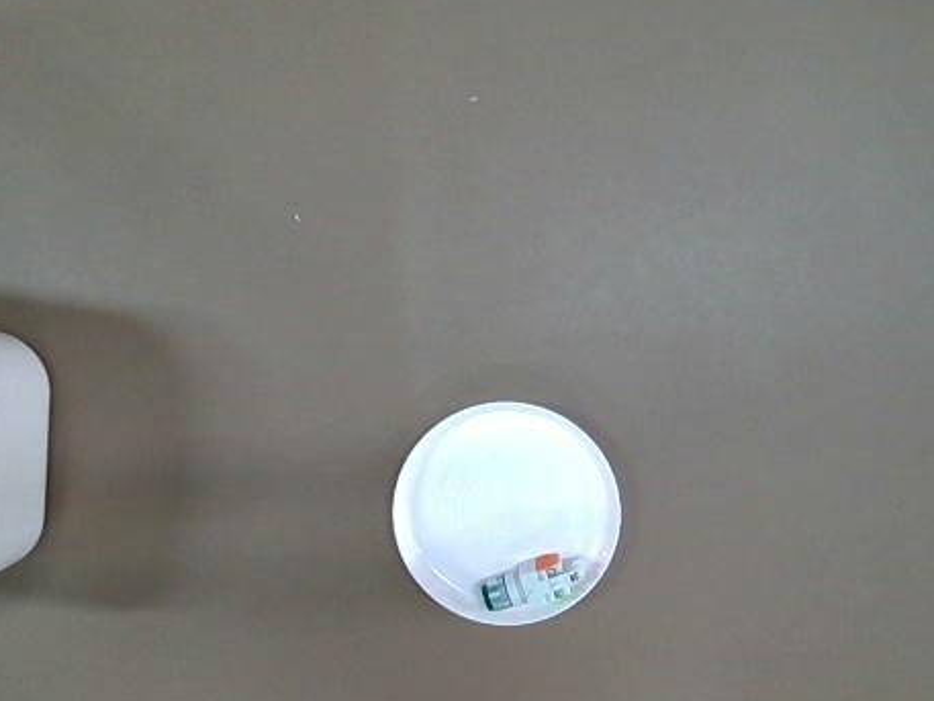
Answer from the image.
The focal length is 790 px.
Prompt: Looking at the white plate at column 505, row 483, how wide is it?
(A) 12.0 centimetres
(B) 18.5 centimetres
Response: B

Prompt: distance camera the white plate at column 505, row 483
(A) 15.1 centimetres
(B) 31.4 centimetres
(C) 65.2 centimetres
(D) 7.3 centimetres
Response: C

